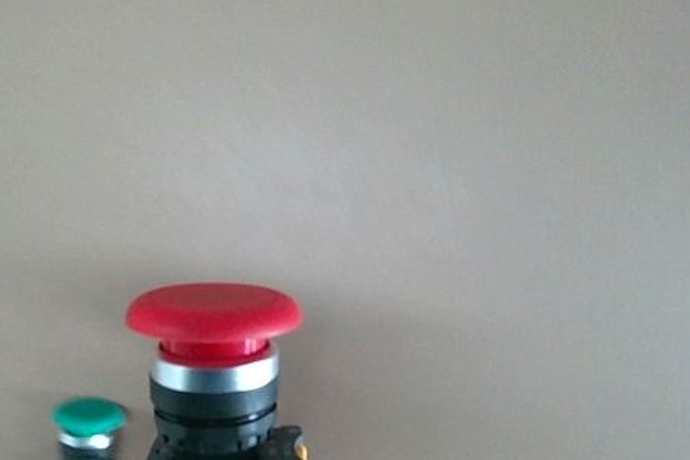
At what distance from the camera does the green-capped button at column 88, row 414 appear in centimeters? 32.9 cm
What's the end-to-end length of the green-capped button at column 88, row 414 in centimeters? 3.9 cm
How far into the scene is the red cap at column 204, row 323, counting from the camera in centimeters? 12.4 cm
